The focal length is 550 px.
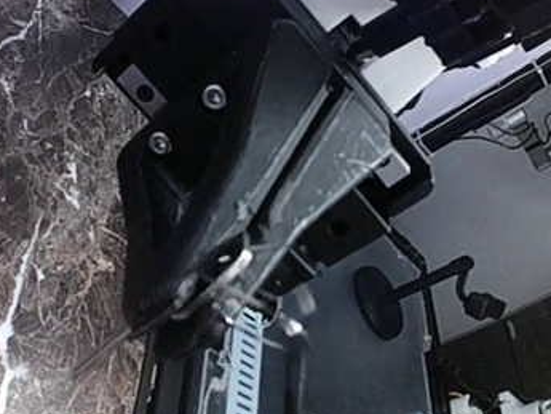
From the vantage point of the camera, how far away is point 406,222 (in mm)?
1117

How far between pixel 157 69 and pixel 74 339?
26.9 centimetres

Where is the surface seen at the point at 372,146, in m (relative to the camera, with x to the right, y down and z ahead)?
(0.025, -0.015, 0.139)

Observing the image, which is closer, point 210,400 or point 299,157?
point 299,157

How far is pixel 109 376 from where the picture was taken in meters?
0.37

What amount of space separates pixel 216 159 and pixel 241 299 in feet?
0.10

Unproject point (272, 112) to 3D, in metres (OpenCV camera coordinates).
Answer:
(-0.001, -0.020, 0.117)

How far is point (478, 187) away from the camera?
110.9 centimetres

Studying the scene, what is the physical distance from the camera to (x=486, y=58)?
0.13m

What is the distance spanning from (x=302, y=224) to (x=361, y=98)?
45 mm

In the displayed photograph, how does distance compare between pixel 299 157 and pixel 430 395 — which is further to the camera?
pixel 430 395

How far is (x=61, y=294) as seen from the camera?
1.213ft

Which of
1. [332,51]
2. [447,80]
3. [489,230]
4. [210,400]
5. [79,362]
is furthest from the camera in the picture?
[489,230]

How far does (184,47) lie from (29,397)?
0.27m

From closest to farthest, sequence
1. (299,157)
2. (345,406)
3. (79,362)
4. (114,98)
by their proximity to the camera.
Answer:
1. (299,157)
2. (79,362)
3. (114,98)
4. (345,406)

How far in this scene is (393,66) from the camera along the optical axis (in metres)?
0.16

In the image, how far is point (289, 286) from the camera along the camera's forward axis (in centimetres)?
18.1

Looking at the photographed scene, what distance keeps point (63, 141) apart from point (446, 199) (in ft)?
2.82

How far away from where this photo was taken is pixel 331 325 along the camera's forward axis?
0.65 metres

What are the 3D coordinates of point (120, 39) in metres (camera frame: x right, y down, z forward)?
(-0.046, -0.049, 0.153)

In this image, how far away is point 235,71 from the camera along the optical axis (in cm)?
13.2

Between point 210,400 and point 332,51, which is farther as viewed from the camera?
point 210,400

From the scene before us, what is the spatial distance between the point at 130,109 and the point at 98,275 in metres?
0.20
